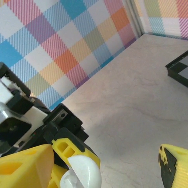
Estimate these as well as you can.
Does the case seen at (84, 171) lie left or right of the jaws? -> Left.
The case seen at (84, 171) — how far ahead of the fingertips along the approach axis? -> 1.6 centimeters.
